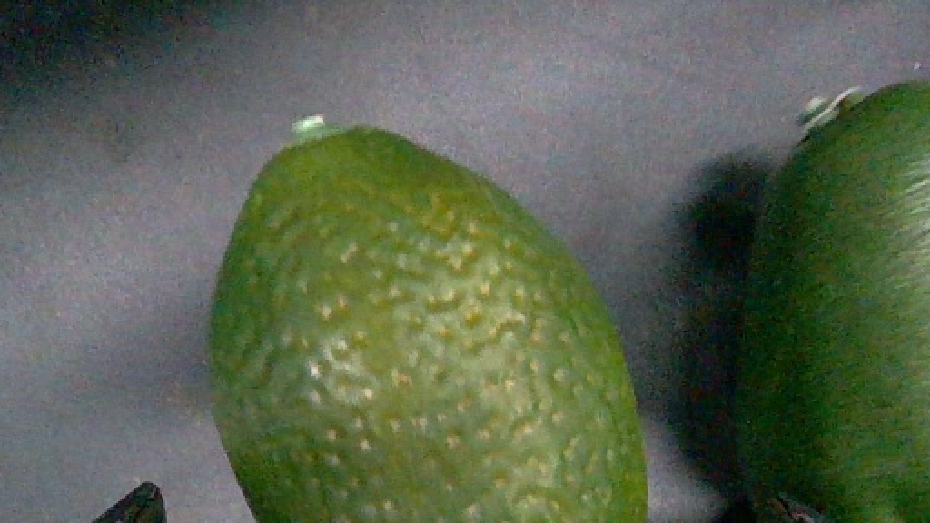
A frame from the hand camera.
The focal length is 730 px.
How should I move — left/right, up/down — so the gripper aims at the avocado located at (431, 402)? Answer in a sentence.

Shift 0.2 inches left and 1.0 inches up.

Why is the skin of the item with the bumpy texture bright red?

The skin of the bumpy item is green rather than red.

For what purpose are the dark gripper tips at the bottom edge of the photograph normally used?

They are normally used for grasping and holding objects.

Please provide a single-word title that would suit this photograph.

Produce

